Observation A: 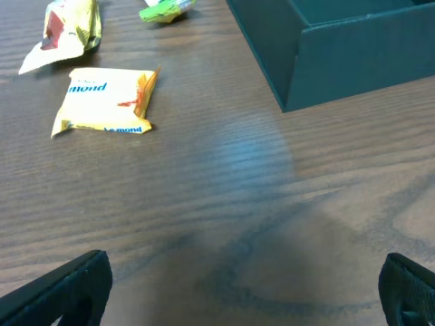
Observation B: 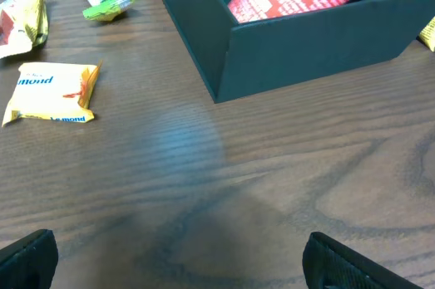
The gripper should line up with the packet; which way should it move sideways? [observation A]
Left.
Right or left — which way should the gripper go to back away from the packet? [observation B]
Right.
